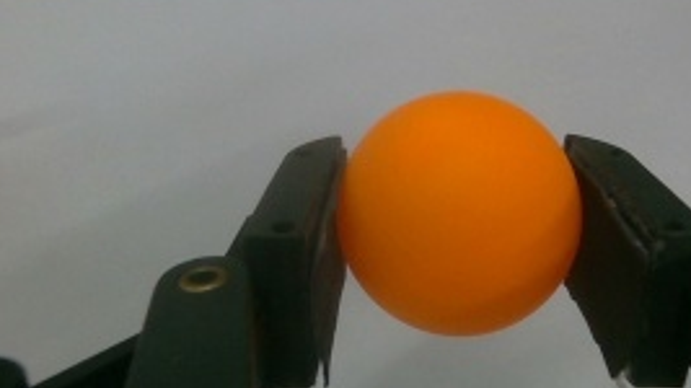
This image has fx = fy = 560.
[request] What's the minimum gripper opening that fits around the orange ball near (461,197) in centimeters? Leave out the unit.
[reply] 3.3
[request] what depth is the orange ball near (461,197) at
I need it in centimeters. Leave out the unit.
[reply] 6.8
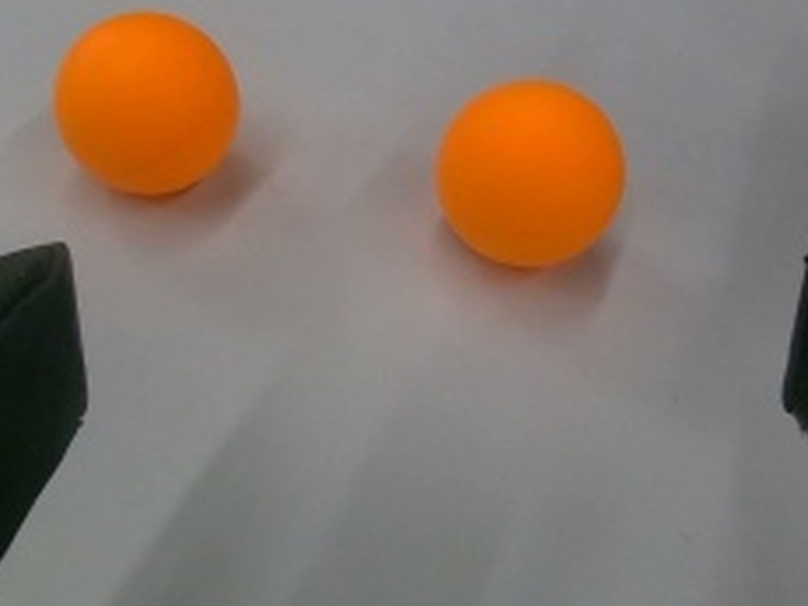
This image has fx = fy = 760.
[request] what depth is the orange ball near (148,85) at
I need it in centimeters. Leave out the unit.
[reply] 15.4
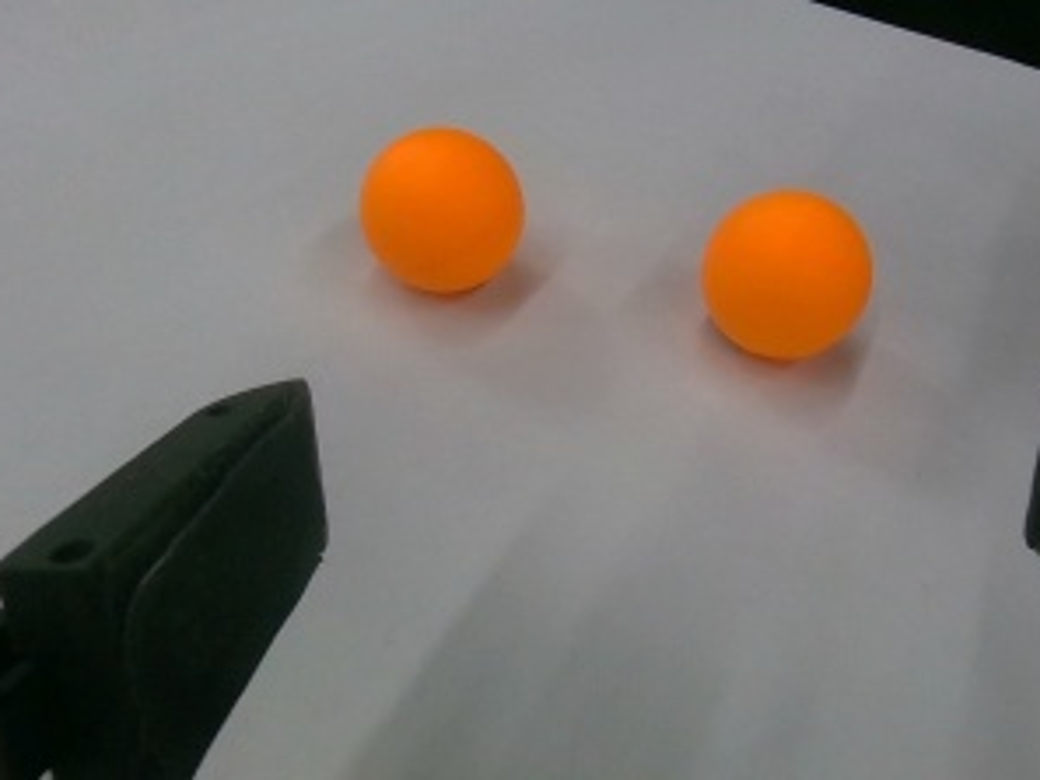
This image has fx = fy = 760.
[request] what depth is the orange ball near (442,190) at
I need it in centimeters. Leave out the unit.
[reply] 17.3
